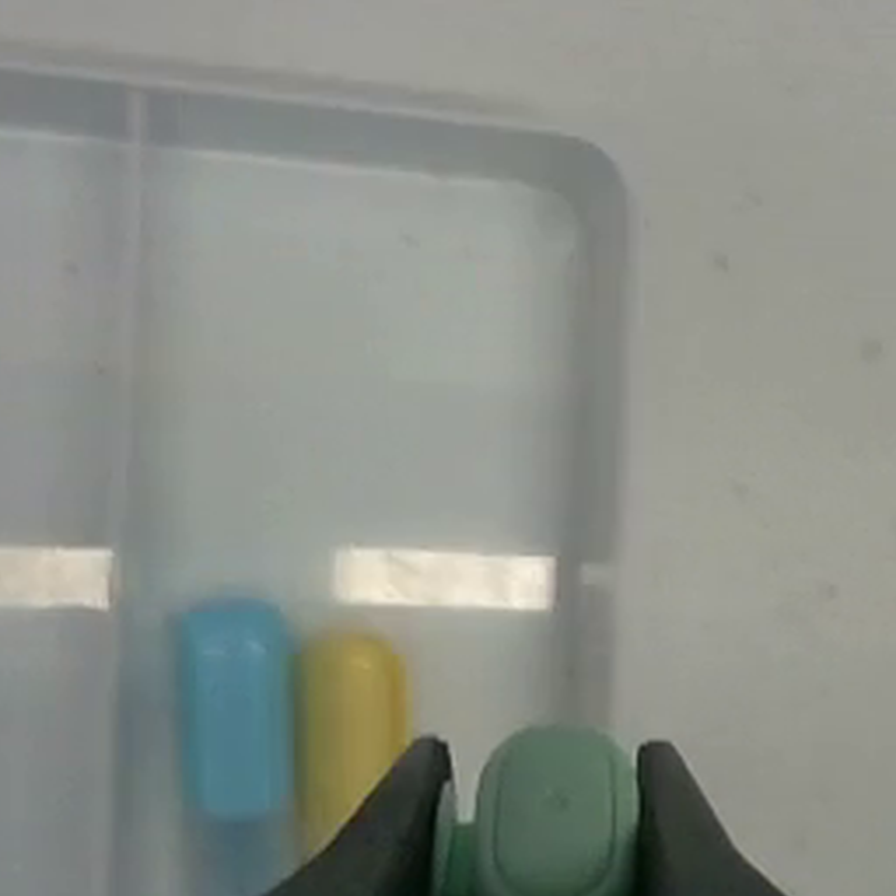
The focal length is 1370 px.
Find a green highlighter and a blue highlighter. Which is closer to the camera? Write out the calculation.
Green highlighter: pixel (530, 880), depth ≈ 11.4 cm
Blue highlighter: pixel (232, 642), depth ≈ 29.8 cm
Depths: 11.4 < 29.8
Closer: green highlighter
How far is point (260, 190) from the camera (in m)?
0.31
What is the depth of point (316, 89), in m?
0.32
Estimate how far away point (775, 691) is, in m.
0.35
